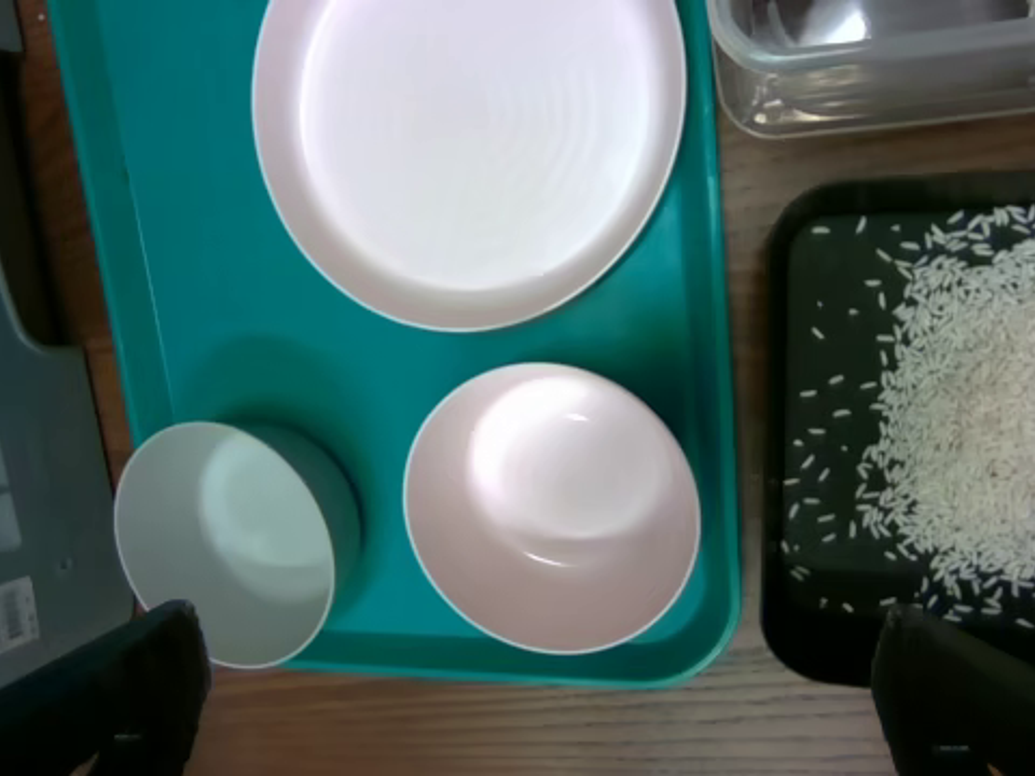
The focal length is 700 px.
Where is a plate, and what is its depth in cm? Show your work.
Position in the image: (468, 119)
Opposite edges: (261, 165), (671, 165)
Size in the image = 671 - 261 = 410 px
Actual size ≈ 17.8 cm
Depth = focal length · actual size / size in the image = 700 · 17.8 / 410 = 30.4 cm
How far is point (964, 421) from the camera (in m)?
0.27
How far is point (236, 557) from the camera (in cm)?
37.1
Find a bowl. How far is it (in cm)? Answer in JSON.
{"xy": [550, 486], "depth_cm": 30.9}
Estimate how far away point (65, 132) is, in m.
0.36
